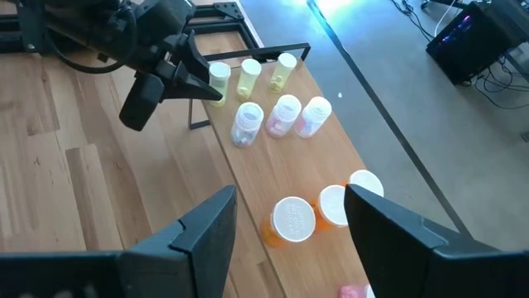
<question>By how much should the gripper move forward to bring its tips level with the cap at 293,214?</question>
<answer>133 mm</answer>
<question>By how much should the gripper move forward to bring its tips level with the white-capped bottle at 287,108?</question>
<answer>241 mm</answer>
<question>For the cap at 293,214, give the up-or-down offset from the gripper's boresight in the wrist image.</question>
<answer>down: 101 mm</answer>
